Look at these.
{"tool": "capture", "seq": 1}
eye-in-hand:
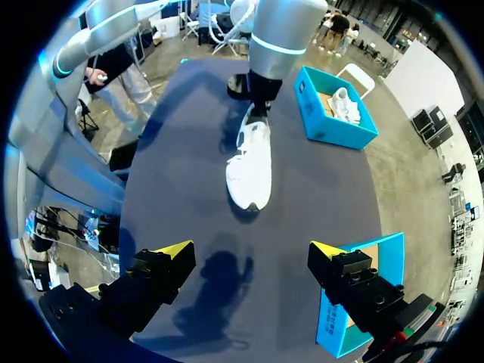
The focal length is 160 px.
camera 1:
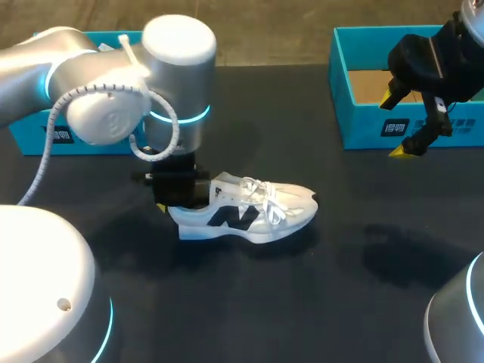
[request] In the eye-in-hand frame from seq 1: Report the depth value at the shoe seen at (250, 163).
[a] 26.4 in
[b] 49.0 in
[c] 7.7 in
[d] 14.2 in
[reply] [d]
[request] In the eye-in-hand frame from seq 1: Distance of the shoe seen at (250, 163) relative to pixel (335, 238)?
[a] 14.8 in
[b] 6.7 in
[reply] [a]
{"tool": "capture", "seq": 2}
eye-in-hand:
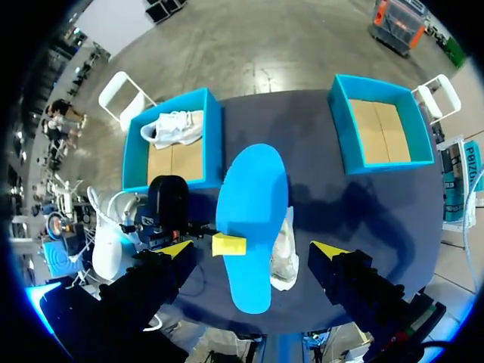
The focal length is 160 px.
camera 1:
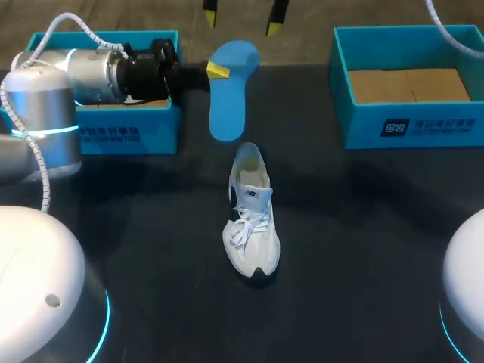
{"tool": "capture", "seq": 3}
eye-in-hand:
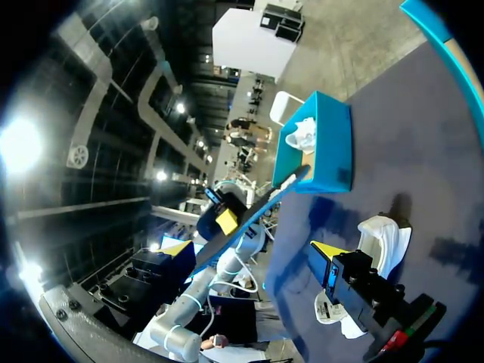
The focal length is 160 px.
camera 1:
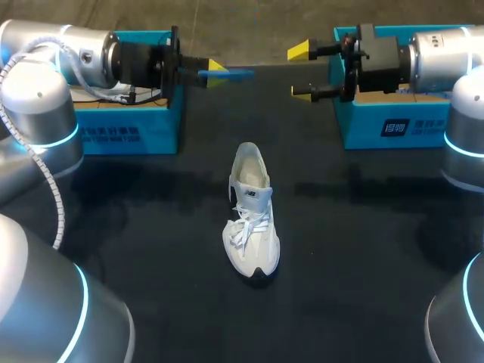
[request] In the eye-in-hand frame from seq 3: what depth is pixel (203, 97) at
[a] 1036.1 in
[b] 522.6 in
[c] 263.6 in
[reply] [c]
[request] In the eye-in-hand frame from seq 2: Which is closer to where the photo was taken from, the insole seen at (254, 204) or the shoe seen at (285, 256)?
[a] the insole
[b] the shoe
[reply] [a]
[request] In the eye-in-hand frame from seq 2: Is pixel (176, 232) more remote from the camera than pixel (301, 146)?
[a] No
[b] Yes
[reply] [a]
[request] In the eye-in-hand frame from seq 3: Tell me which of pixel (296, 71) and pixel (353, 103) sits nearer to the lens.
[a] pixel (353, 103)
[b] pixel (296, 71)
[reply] [a]
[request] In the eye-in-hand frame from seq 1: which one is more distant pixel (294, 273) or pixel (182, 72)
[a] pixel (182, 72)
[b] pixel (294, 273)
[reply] [a]
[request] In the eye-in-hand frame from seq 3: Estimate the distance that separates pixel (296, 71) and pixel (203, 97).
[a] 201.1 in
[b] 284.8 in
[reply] [a]
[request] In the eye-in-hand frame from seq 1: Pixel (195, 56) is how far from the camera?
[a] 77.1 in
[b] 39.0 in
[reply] [a]
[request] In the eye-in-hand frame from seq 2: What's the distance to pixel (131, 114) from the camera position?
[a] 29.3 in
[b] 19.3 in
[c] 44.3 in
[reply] [c]
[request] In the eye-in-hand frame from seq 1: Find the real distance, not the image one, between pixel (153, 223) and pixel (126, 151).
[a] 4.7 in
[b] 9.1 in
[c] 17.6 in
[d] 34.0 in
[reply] [d]
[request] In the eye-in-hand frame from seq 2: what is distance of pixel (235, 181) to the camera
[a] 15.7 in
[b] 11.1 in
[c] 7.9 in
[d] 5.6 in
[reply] [c]
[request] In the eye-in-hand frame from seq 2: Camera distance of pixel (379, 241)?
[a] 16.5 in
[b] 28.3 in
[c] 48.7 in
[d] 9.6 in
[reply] [a]
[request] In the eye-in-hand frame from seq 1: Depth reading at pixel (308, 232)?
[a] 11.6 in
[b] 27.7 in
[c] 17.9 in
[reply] [c]
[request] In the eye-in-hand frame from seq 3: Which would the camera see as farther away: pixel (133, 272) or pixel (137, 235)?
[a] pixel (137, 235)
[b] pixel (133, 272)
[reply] [a]
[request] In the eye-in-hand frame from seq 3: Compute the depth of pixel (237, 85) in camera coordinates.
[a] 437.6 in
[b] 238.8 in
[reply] [b]
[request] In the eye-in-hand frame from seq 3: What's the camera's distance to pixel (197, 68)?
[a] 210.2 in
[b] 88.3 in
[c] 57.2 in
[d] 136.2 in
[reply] [a]
